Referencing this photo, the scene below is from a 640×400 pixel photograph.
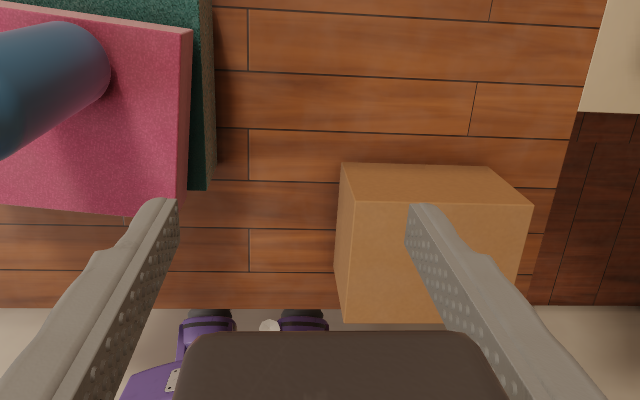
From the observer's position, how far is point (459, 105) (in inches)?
23.42

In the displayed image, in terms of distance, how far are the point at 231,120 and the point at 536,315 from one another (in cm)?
51.5

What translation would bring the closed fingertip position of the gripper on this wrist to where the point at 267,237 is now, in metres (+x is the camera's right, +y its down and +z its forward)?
(-0.064, 0.044, 0.482)

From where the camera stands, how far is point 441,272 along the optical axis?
132mm

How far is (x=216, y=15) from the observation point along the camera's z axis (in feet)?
1.751

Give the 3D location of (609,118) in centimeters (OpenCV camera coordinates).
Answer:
(86.7, -24.4, 140.2)

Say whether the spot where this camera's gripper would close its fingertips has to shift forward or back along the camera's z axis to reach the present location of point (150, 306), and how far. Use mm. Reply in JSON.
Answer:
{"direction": "back", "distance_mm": 42}

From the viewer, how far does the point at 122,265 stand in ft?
0.388

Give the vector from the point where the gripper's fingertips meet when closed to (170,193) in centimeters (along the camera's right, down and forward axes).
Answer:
(-13.7, -1.4, 28.7)

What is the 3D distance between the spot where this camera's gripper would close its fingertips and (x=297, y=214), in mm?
472

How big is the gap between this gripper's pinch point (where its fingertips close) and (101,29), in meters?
0.323

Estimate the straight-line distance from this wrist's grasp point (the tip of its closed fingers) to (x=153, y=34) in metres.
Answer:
0.304

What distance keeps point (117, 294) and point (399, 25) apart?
0.518 metres

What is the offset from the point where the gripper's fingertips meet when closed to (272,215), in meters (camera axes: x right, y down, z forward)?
(-0.056, 0.013, 0.469)

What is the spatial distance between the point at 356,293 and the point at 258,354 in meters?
0.506

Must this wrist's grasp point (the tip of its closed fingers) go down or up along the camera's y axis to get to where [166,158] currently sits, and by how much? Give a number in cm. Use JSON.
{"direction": "up", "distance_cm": 4.7}

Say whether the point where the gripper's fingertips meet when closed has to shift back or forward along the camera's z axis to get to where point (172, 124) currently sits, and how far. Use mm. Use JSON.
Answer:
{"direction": "forward", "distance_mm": 261}

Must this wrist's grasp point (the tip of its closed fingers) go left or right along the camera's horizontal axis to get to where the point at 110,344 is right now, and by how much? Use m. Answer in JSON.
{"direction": "left", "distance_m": 0.034}

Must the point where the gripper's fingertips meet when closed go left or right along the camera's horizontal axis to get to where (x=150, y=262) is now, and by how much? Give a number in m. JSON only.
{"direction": "left", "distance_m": 0.037}

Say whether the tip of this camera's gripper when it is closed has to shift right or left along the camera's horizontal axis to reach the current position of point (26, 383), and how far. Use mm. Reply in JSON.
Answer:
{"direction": "left", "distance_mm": 42}
